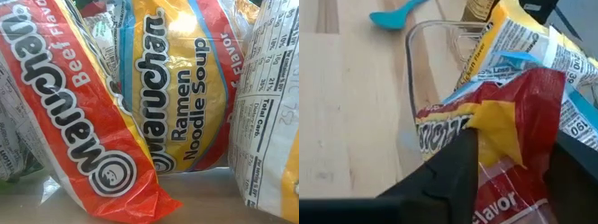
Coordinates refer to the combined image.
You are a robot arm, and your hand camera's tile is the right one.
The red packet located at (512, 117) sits 1.9cm from the gripper's fingertips.
